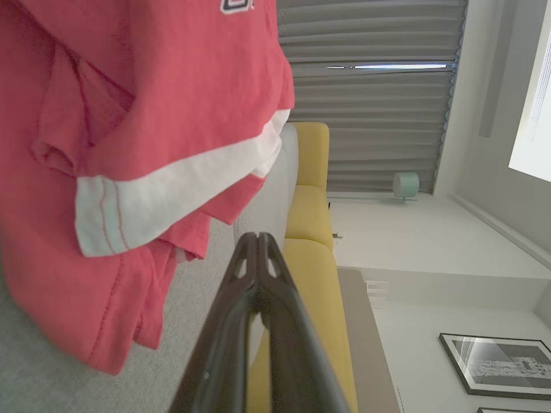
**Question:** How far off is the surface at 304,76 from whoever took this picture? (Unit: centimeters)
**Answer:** 339.0 cm

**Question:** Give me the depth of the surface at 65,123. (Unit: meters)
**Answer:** 0.094 m

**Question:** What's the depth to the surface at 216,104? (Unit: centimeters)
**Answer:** 10.7 cm

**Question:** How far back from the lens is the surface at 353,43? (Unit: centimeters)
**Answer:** 323.1 cm

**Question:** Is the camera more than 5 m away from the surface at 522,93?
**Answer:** No

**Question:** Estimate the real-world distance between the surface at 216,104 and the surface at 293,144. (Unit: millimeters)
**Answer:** 2215 mm

